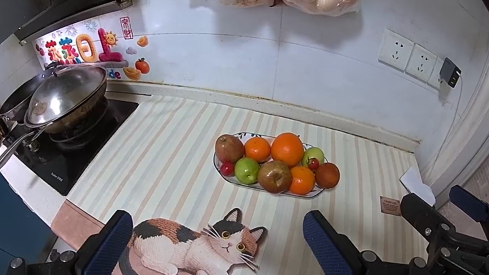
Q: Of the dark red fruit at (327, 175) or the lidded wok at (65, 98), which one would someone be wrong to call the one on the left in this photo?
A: The dark red fruit.
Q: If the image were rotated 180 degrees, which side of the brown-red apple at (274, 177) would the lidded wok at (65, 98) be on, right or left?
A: Right.
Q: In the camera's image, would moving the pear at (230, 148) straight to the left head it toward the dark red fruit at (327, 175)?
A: No.
